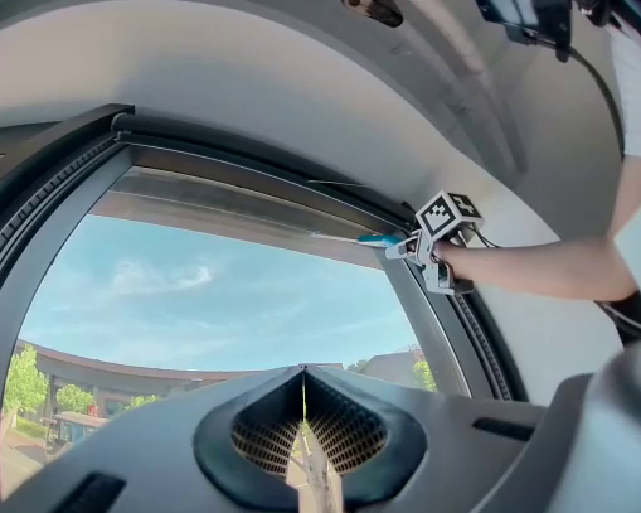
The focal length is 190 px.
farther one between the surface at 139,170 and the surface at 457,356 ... the surface at 457,356
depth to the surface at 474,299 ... 43.0 centimetres
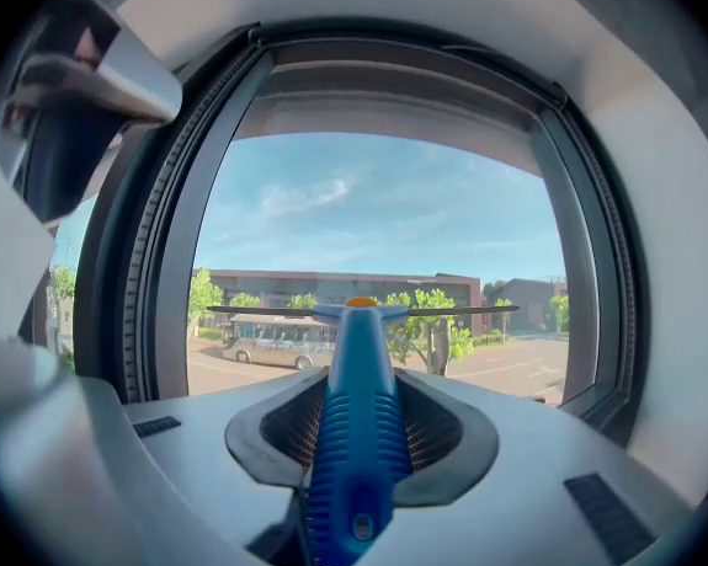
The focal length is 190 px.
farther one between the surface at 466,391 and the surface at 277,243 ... the surface at 277,243
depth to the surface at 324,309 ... 15.1 centimetres
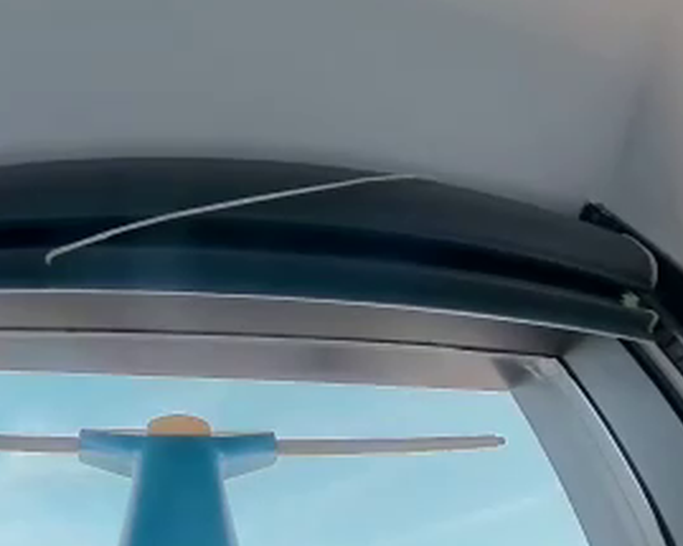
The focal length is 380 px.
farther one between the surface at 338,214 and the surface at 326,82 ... the surface at 326,82
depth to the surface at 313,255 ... 18.5 centimetres
